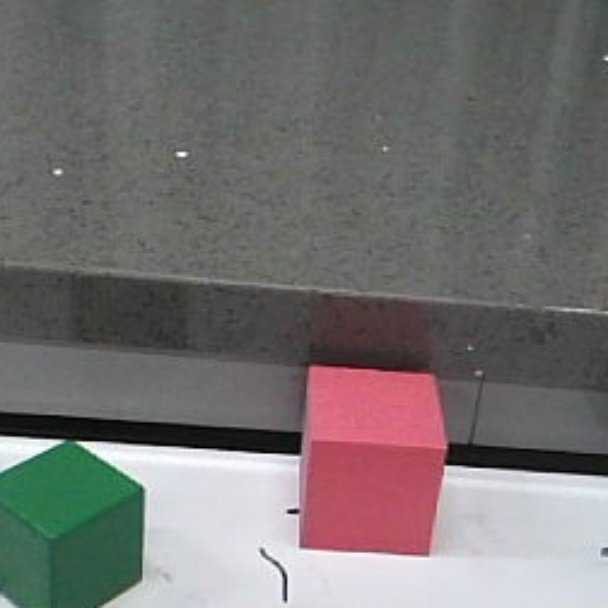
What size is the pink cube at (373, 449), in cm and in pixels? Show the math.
Physical size ≈ 7.9 cm
Edge pixels: (367, 549), (378, 373)
Size in the image = √((378 − 367)² + (549 − 373)²) = 176 px
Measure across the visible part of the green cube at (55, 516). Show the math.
Physical size ≈ 6.4 cm
Edge pixels: (28, 462), (99, 604)
Size in the image = √((99 − 28)² + (604 − 462)²) = 159 px
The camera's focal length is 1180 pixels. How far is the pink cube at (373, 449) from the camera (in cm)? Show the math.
Distance from the camera = focal length × physical size / size in the image = 1180 × 7.9 / 176 = 53.0 cm
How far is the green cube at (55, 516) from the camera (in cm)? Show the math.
Distance from the camera = focal length × physical size / size in the image = 1180 × 6.4 / 159 = 47.5 cm
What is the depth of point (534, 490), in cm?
58.0
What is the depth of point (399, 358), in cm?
56.1
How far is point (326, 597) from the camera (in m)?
0.501
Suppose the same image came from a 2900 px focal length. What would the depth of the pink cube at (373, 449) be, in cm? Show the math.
Distance from the camera = focal length × physical size / size in the image = 2900 × 7.9 / 176 = 130.2 cm
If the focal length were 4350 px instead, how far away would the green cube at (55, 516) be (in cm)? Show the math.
Distance from the camera = focal length × physical size / size in the image = 4350 × 6.4 / 159 = 175.1 cm
